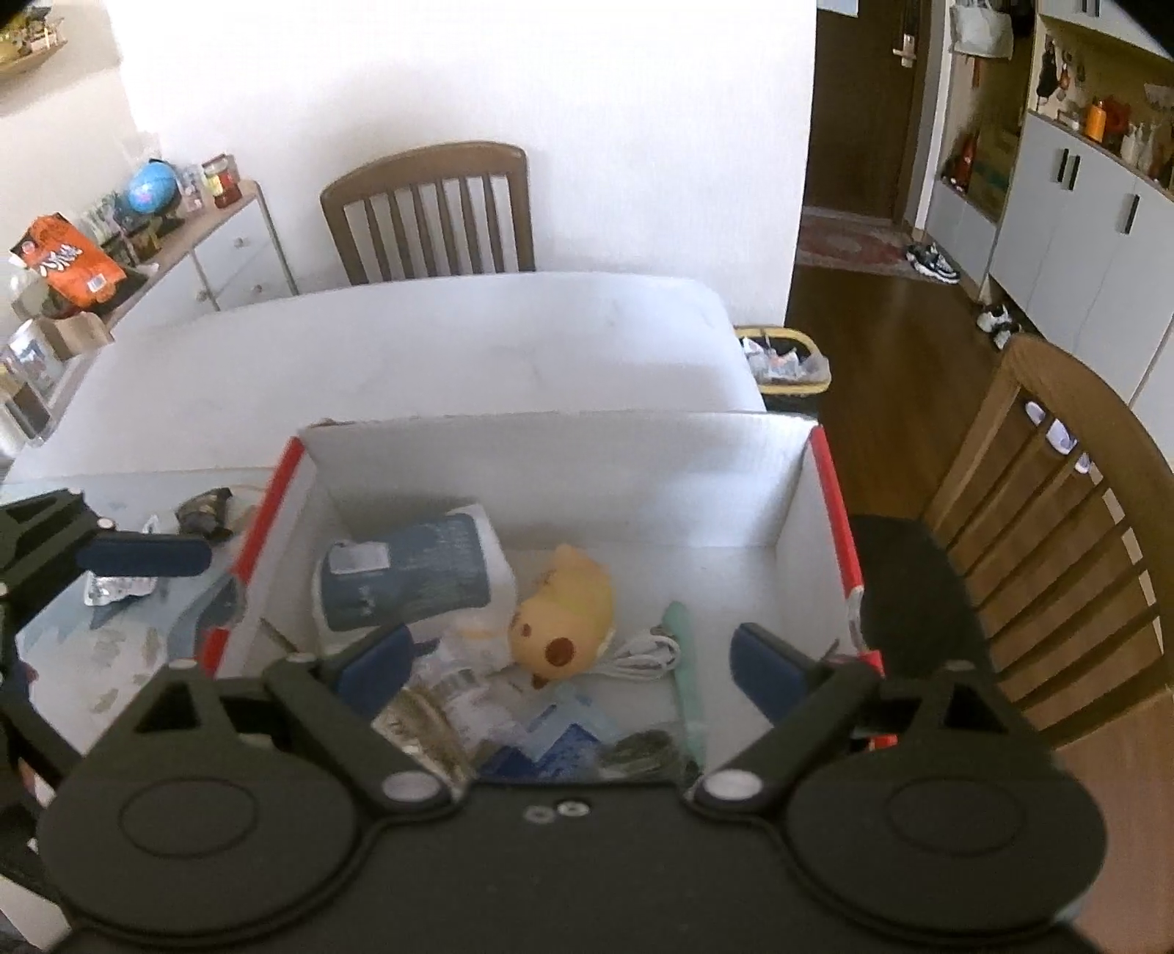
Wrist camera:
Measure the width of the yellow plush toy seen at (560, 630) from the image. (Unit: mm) The yellow plush toy seen at (560, 630): about 45 mm.
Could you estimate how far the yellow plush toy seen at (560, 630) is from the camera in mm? Its depth is about 248 mm.
